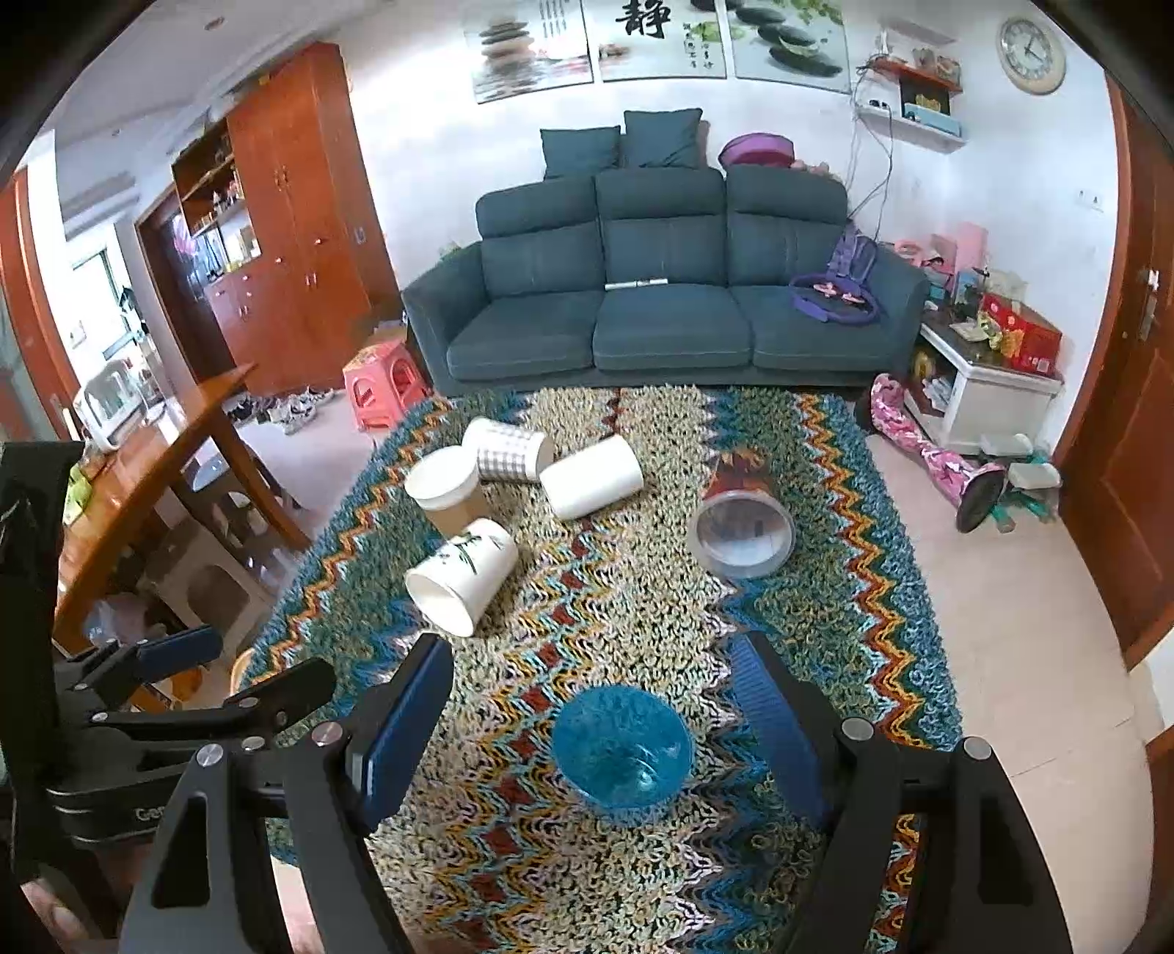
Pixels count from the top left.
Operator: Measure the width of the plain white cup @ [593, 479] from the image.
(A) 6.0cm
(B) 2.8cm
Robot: (A) 6.0cm
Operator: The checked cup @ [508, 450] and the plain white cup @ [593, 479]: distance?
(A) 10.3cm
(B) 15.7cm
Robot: (A) 10.3cm
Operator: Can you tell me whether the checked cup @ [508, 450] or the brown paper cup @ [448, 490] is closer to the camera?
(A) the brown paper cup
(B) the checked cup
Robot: (A) the brown paper cup
